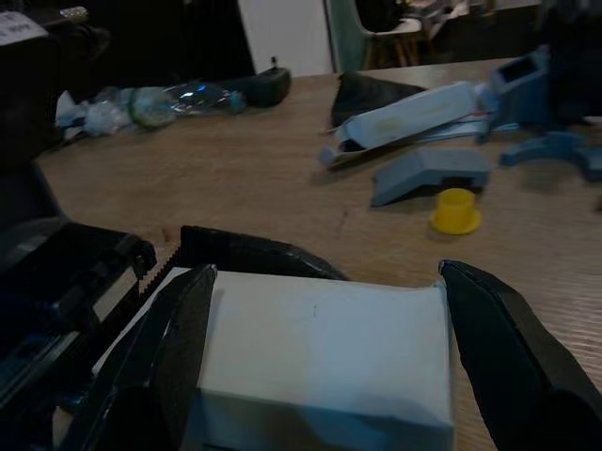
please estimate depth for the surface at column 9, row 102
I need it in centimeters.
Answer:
9.8 centimeters
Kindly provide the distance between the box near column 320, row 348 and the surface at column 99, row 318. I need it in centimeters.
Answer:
6.5 centimeters
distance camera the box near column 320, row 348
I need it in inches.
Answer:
3.9 inches
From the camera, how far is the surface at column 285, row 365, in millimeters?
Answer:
96 millimeters
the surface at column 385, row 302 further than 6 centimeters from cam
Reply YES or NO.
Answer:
YES
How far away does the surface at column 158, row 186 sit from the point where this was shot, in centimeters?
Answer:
39.4 centimeters
